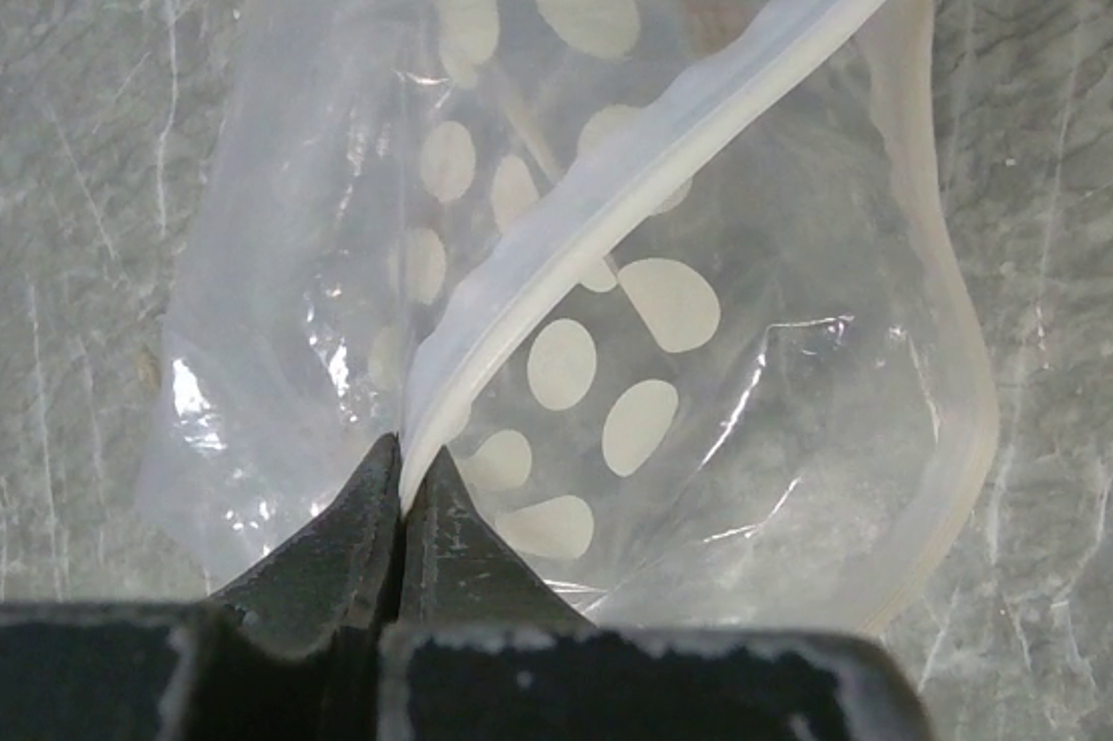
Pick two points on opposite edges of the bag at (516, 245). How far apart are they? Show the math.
True size ~ 30.6 cm
Edges: (188, 245), (948, 245)
Size in pixels = 948 - 188 = 760 px
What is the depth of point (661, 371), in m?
0.332
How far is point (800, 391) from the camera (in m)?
0.310
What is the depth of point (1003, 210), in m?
0.268
